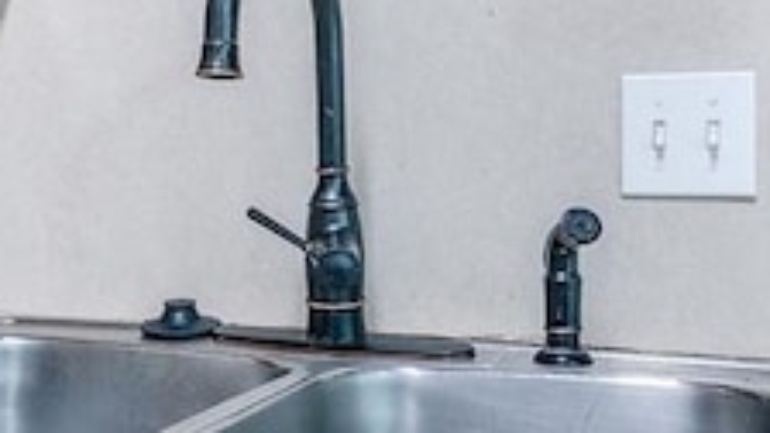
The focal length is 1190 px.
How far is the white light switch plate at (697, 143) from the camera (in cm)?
106.9
